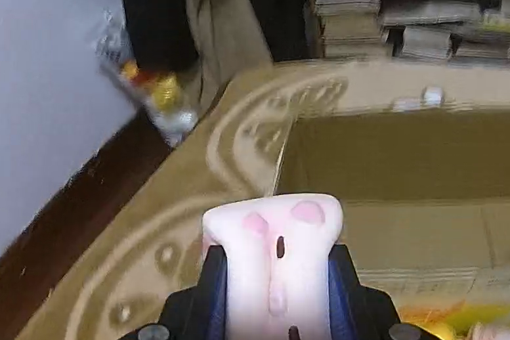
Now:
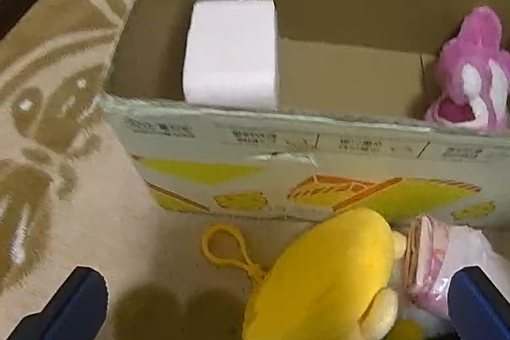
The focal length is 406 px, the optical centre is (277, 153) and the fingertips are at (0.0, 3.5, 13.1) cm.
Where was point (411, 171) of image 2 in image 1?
[468, 299]
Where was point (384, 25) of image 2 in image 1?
[449, 187]
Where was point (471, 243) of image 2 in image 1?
out of view
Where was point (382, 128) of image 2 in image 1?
[443, 275]
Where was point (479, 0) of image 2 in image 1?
out of view
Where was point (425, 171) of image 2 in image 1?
[477, 298]
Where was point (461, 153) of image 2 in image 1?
[499, 282]
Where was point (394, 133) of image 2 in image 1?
[451, 277]
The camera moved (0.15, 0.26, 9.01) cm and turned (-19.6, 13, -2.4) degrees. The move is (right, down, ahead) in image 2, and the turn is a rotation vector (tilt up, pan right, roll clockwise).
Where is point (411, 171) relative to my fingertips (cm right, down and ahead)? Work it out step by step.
Match in image 1: (468, 299)
Lens distortion: too large to triangulate
Depth by eye ≈ 16.4 cm
Right of the camera ≈ 5.7 cm
Down from the camera ≈ 0.7 cm
From the fingertips = (right, down, depth) - fingertips = (5.7, 0.7, 16.4) - (0.0, 3.5, 13.1) = (5.7, -2.8, 3.3) cm
Between the fingers? no
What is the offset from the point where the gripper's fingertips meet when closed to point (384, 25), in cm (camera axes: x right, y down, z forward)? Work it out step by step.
Match in image 1: (449, 187)
Lens distortion: too large to triangulate
Depth by eye ≈ 27.4 cm
Right of the camera ≈ 7.7 cm
Down from the camera ≈ -9.2 cm
From the fingertips = (right, down, depth) - fingertips = (7.7, -9.2, 27.4) - (0.0, 3.5, 13.1) = (7.7, -12.7, 14.3) cm
Between the fingers? no
